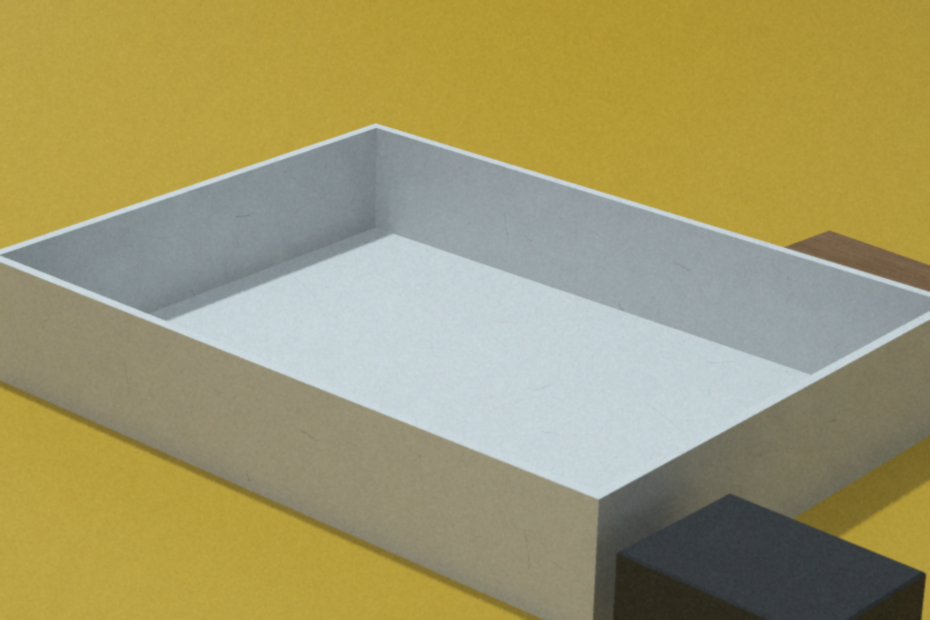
The depth of pixel column 388, row 255 is 1027 mm.
Between pixel column 826, row 588 and pixel column 138, row 459, the one lying at greater depth is pixel column 138, row 459.
Looking at pixel column 231, row 257 and pixel column 142, row 32, what sits nearer the lens is pixel column 231, row 257.
From the viewpoint of this photo, pixel column 448, row 519 is 775 mm away.
The estimated depth of pixel column 102, row 269 from the camera is 939 mm.
Taking depth into account, pixel column 231, row 257 and pixel column 102, row 269 are 69 mm apart.
A string stretched from pixel column 142, row 32 to pixel column 448, row 519 would measure 610 mm.
